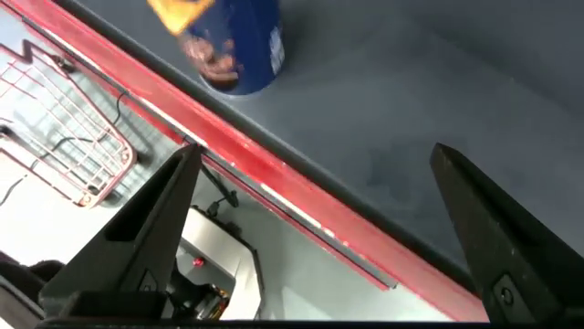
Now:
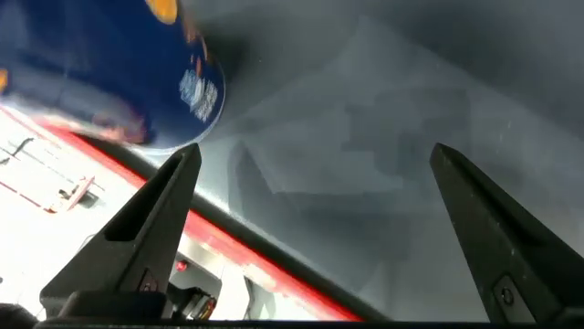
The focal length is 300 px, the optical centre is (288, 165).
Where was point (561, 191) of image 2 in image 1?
[527, 141]
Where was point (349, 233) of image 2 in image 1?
[361, 163]
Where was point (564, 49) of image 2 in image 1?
[531, 38]
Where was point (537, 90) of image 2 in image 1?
[509, 66]
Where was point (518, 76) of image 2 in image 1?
[495, 56]
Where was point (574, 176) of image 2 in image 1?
[537, 131]
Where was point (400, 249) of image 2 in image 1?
[400, 177]
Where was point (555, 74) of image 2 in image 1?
[523, 56]
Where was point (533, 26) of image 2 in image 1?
[507, 20]
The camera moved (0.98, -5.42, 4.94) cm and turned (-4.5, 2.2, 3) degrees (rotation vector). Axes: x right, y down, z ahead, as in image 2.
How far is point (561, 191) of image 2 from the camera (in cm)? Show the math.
Same point in image 1: (527, 141)
Lens distortion: small
With the camera's turn undone = (527, 141) rotated by (4.5, -2.2, -3) degrees = (509, 106)
Disparity in y = 106 − 191 = -85 px
Pixels from centre = 106 − 165 = -59 px
Depth = (focal length × move down − pixels from centre × move ahead) ÷ disparity = (300 × (-5.42) − (-59) × 4.94) ÷ (-85) = (-1626 − (-291.46)) ÷ (-85) = -1334.54 ÷ (-85) = 15.7 cm
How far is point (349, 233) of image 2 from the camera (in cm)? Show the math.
Same point in image 1: (361, 163)
Lens distortion: small
With the camera's turn undone = (361, 163) rotated by (4.5, -2.2, -3) degrees = (348, 136)
Disparity in y = 136 − 233 = -97 px
Pixels from centre = 136 − 165 = -29 px
Depth = (focal length × move down − pixels from centre × move ahead) ÷ disparity = (300 × (-5.42) − (-29) × 4.94) ÷ (-97) = (-1626 − (-143.26)) ÷ (-97) = -1482.74 ÷ (-97) = 15.3 cm
